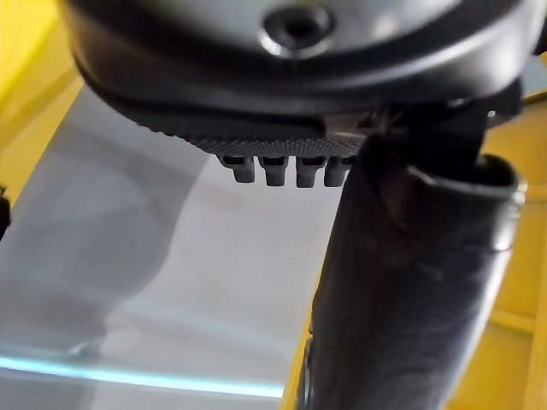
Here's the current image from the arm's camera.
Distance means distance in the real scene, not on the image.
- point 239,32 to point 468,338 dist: 6.5 cm
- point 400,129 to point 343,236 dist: 2.3 cm
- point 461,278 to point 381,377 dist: 2.6 cm
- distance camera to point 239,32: 3.9 cm
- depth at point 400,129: 4.5 cm
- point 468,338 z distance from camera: 4.7 cm
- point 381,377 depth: 5.2 cm
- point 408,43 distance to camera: 3.8 cm
